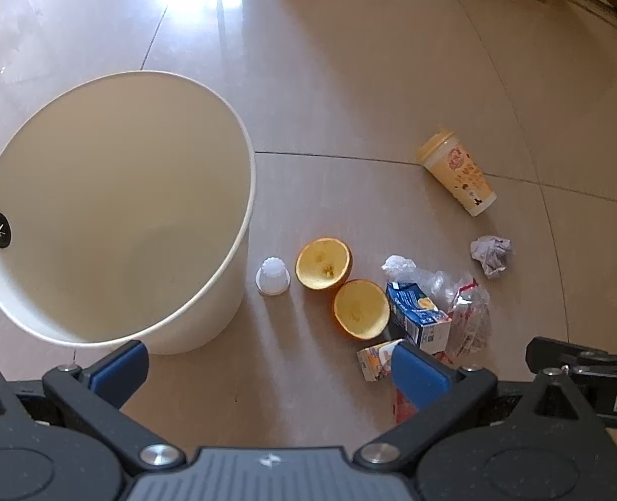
How far is it from the white bin located at x=113, y=220 over to pixel x=285, y=101 in mm? Leave out the unit.
Answer:
359
Estimate the camera's range to the small white cap located at x=273, y=275. Use mm. Leave out the unit.
Answer:
500
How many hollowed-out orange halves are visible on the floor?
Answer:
There are two hollowed-out orange halves on the floor.
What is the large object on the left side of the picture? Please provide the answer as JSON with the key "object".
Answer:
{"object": "white bin"}
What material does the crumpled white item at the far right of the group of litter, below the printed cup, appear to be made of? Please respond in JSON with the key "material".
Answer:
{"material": "paper"}
